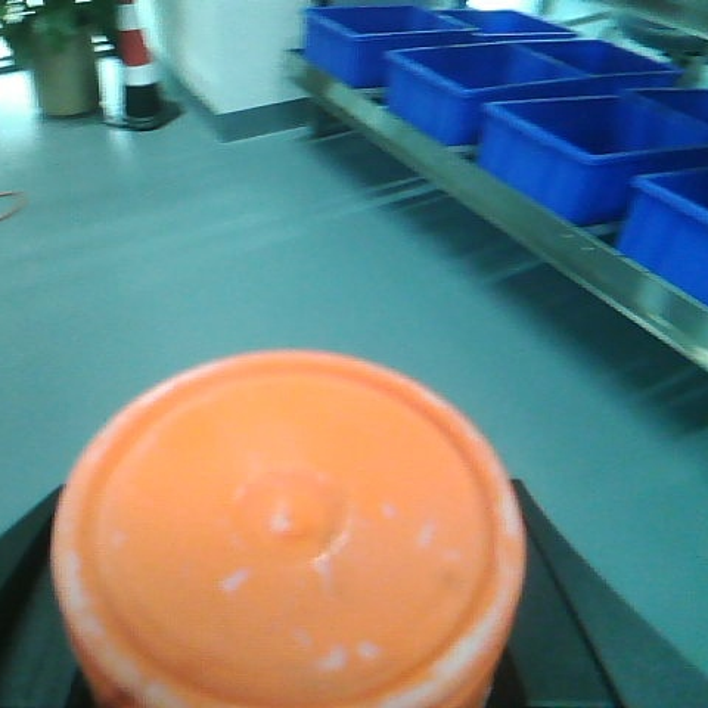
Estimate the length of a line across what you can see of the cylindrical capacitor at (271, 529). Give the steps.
True size ≈ 6.3 cm
Edge pixels: (53, 529), (522, 529)
Size in pixels = 522 − 53 = 469 px
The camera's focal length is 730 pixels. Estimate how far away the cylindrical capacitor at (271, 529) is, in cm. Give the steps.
Distance from the camera = focal length × true size ÷ size in pixels = 730 × 6.3 ÷ 469 = 9.8 cm
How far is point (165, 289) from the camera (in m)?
1.96
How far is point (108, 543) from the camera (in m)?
0.10
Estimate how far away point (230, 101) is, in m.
2.57
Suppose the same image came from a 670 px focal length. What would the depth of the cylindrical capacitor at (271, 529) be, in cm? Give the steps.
Distance from the camera = focal length × true size ÷ size in pixels = 670 × 6.3 ÷ 469 = 9.0 cm
